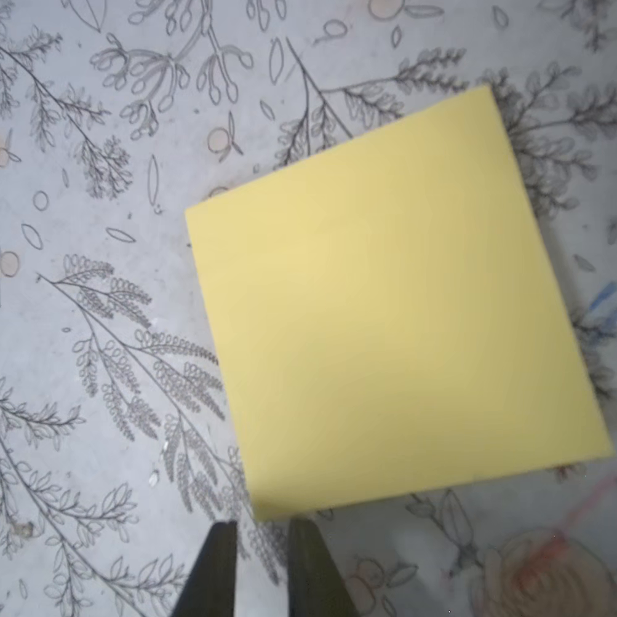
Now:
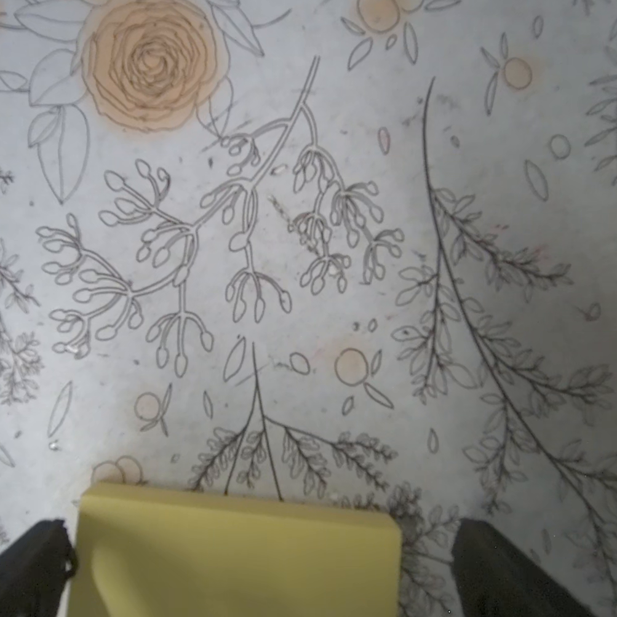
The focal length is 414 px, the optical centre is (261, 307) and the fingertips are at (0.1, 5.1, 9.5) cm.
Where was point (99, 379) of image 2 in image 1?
[173, 141]
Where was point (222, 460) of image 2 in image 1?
[297, 148]
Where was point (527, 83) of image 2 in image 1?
out of view
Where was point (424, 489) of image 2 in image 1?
[510, 66]
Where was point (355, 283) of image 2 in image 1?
out of view
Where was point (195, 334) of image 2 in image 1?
[235, 61]
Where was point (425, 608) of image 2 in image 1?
[559, 176]
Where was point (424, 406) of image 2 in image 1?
out of view
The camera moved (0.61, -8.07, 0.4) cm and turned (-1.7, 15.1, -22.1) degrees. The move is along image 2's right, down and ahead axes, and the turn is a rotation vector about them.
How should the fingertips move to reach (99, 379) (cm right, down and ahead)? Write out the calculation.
Same point in image 1: (173, 141)
Lens distortion: small
Without the rotation = (173, 141) rotated by (1.7, -15.1, 22.1) degrees = (131, 69)
Disparity in y = 69 − 379 = -310 px
Pixels from centre = 69 − 307 = -238 px
Depth = (focal length × move down − pixels from centre × move ahead) ÷ disparity = (414 × (-8.07) − (-238) × 0.4) ÷ (-310) = (-3340.98 − (-95.2)) ÷ (-310) = -3245.78 ÷ (-310) = 10.5 cm
Right of the camera = (x − centre x) × depth ÷ focal length = (99 − 261) × 10.5 ÷ 414 = -4.1 cm
Down from the camera = (y − centre y) × depth ÷ focal length = (379 − 307) × 10.5 ÷ 414 = 1.8 cm
Offset = (right, down, depth) − fingertips = (-4.1, 1.8, 10.5) − (0.1, 5.1, 9.5) = (-4.2, -3.3, 1.0) cm
Between the fingers? no
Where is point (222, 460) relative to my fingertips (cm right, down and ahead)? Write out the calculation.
Same point in image 1: (297, 148)
Lens distortion: small
Without the rotation = (297, 148) rotated by (1.7, -15.1, 22.1) degrees = (250, 140)
Disparity in y = 140 − 460 = -320 px
Pixels from centre = 140 − 307 = -167 px
Depth = (focal length × move down − pixels from centre × move ahead) ÷ disparity = (414 × (-8.07) − (-167) × 0.4) ÷ (-320) = (-3340.98 − (-66.8)) ÷ (-320) = -3274.18 ÷ (-320) = 10.2 cm
Right of the camera ≈ -0.9 cm
Down from the camera ≈ 3.5 cm
Offset = (right, down, depth) − fingertips = (-0.9, 3.5, 10.2) − (0.1, 5.1, 9.5) = (-1.0, -1.6, 0.7) cm
Between the fingers? maybe
